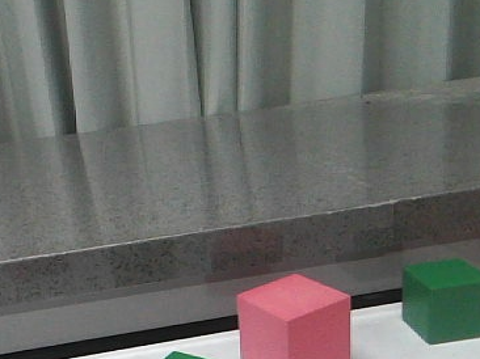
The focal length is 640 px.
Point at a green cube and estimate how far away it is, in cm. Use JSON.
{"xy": [445, 292], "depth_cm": 49.1}
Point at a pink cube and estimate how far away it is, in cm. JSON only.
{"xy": [294, 319], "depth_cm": 44.9}
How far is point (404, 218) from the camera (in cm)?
54.8
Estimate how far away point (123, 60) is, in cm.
111.1
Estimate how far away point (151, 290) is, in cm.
54.9
